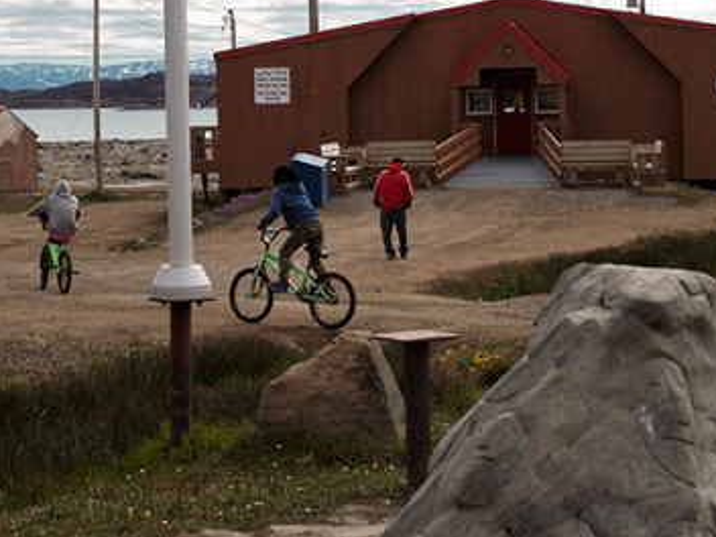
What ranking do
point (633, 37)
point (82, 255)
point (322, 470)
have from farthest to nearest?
point (633, 37)
point (82, 255)
point (322, 470)

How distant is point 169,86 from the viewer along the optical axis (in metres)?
8.52

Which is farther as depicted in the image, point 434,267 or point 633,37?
point 633,37

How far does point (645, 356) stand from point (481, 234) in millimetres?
19753

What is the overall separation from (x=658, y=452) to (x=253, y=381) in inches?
310

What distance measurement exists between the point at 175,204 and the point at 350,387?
1.75 metres

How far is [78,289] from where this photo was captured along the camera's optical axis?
60.9 ft

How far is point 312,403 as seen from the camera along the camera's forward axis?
858 centimetres

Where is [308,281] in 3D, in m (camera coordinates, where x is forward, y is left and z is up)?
(14.40, 0.57, -0.15)

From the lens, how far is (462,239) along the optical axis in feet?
75.4

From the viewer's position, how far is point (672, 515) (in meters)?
3.47

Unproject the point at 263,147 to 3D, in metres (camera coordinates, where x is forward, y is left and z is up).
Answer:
(33.52, 2.54, 3.26)

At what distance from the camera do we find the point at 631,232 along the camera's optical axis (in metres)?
22.8

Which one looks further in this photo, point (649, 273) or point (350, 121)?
point (350, 121)

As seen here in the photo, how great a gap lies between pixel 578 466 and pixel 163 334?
36.0ft

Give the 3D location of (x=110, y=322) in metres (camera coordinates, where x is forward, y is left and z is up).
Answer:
(14.99, 2.95, -0.65)

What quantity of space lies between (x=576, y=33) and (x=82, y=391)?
24312 mm

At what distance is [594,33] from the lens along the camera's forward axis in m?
32.0

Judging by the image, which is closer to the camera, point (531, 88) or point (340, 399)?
point (340, 399)

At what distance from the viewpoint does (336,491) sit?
23.9 feet

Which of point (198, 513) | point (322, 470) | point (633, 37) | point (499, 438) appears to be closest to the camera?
point (499, 438)

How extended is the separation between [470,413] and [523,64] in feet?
92.5

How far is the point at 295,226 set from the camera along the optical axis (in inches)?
562
